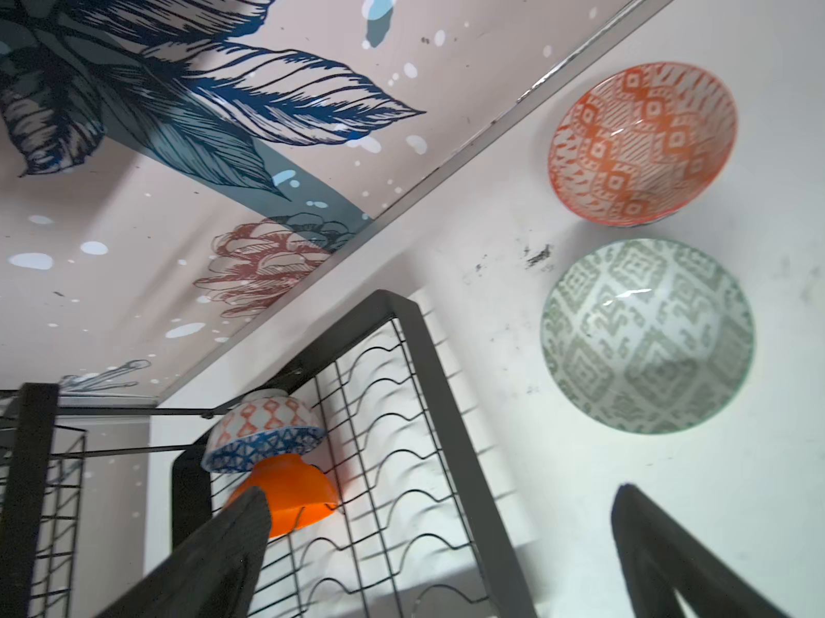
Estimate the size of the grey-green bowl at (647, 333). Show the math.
Physical size ~ 11.9 cm
Edge pixels: (647, 238), (647, 434)
Size in the image = 434 - 238 = 196 px
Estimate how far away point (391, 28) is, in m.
0.312
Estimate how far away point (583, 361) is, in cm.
27.1
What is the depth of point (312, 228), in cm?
47.7
